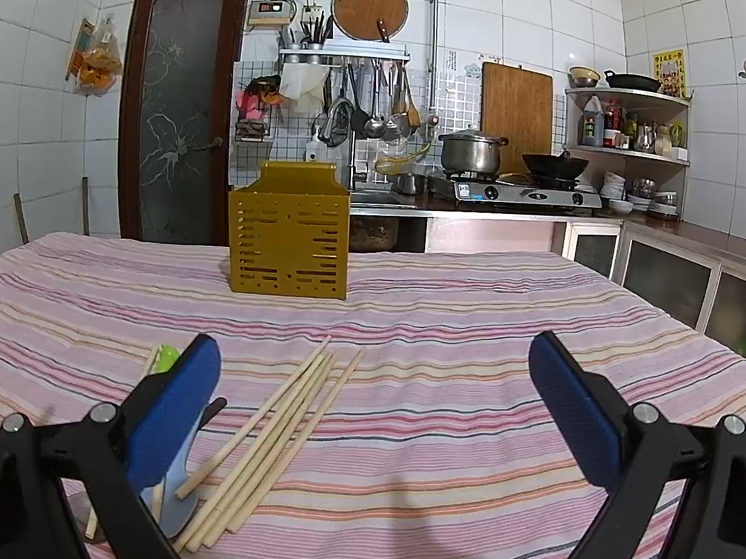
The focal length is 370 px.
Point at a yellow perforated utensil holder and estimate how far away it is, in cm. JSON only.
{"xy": [288, 222], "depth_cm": 44.8}
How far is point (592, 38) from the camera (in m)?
1.792
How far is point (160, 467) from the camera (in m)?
0.061
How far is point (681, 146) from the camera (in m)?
1.438
